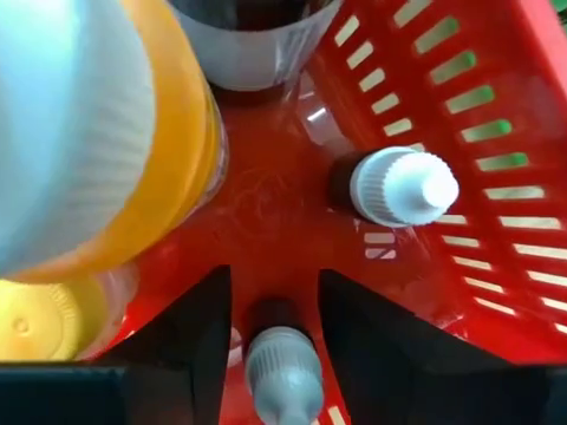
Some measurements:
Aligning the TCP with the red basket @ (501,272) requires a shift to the right.
